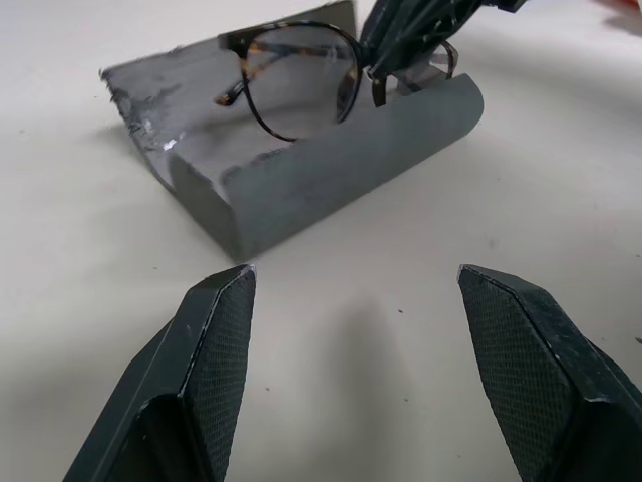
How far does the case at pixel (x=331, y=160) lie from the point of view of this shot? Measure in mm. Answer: Roughly 164 mm from the viewpoint.
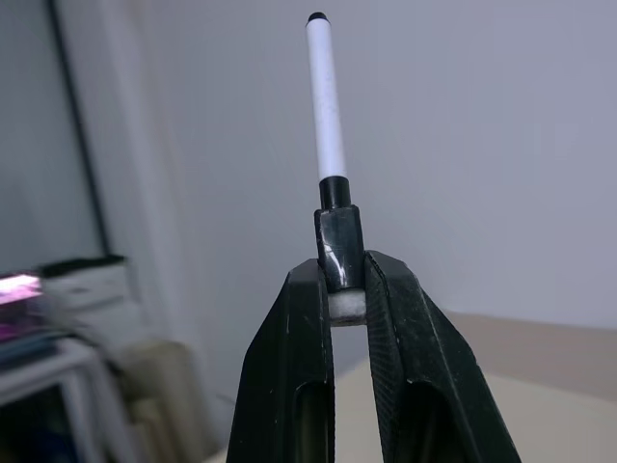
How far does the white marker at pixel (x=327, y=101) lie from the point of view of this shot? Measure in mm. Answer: Roughly 108 mm from the viewpoint.
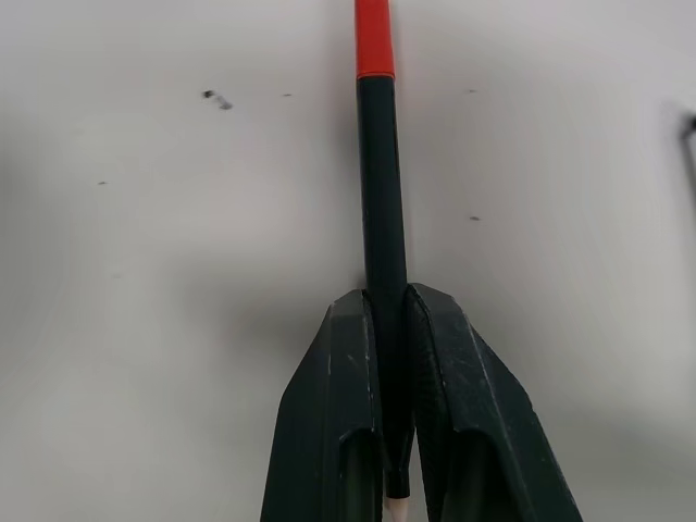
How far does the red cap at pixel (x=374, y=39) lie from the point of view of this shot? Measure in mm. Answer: Roughly 100 mm from the viewpoint.
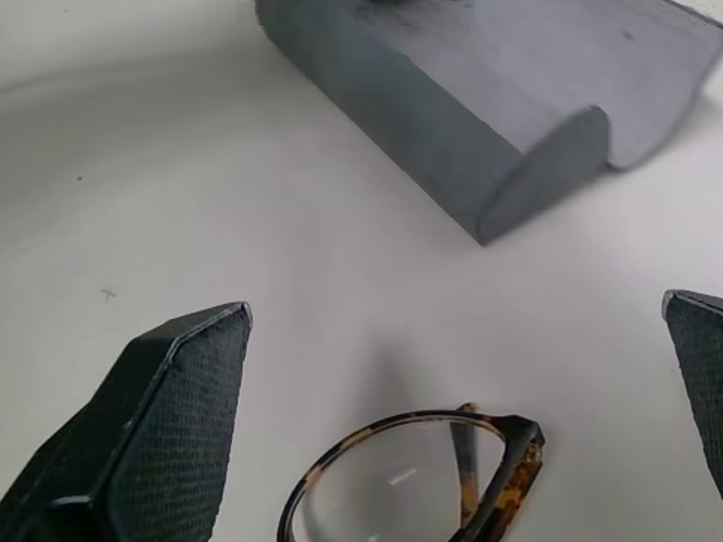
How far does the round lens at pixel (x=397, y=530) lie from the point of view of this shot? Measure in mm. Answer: Roughly 129 mm from the viewpoint.
